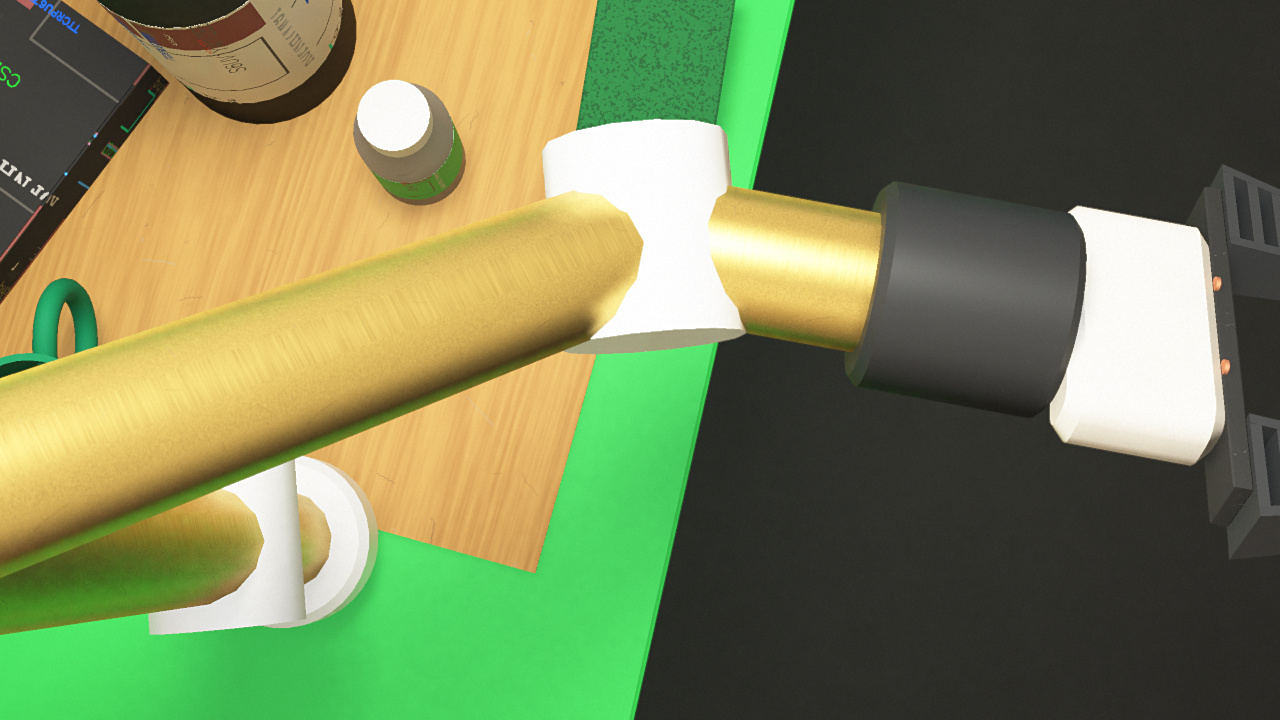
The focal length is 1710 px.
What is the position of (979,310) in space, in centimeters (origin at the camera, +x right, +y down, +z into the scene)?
(9.9, -1.4, 50.1)

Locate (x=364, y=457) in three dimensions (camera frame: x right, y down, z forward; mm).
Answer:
(-127, 45, 788)

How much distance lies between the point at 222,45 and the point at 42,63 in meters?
0.141

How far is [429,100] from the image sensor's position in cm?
73.3

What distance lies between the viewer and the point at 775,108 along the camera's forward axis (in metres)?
1.599

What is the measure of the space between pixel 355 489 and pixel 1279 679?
1079 millimetres

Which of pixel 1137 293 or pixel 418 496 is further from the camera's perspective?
pixel 418 496

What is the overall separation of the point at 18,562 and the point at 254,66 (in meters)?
0.362

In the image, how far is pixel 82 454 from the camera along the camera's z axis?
1.297ft

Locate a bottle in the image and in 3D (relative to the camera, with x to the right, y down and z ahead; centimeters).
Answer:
(409, 142), at (-9.6, -9.0, 71.3)

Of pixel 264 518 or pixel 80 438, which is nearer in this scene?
pixel 80 438

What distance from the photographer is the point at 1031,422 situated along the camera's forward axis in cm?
157.0

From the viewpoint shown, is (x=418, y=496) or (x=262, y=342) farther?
(x=418, y=496)

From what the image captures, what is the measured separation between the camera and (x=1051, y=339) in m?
0.502

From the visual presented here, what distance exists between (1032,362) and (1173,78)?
1191 millimetres

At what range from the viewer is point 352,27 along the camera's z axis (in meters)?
0.796

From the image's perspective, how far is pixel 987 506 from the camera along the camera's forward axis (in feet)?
5.125

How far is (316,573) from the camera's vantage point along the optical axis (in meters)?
0.743
